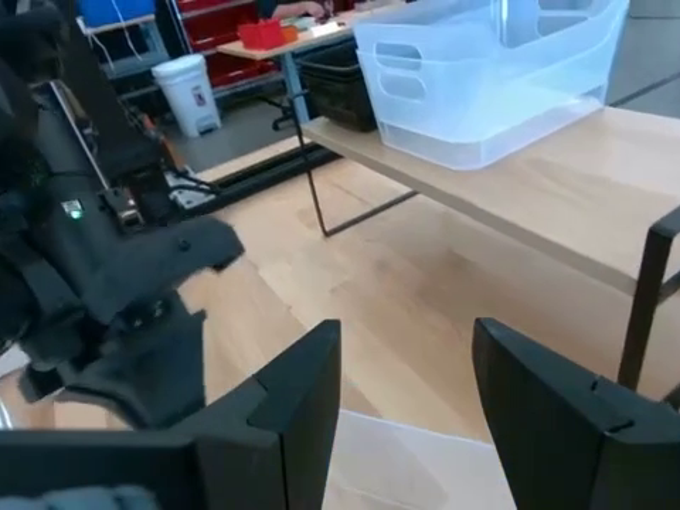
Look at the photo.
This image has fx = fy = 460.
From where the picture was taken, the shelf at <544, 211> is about two hundred seventy-five millimetres away.
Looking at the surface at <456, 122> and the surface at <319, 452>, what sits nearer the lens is the surface at <319, 452>.
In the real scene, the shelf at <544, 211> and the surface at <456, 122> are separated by ninety-two millimetres, point to point.
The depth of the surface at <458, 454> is three hundred fourteen millimetres.
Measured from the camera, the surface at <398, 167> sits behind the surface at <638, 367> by one hundred thirty-two millimetres.
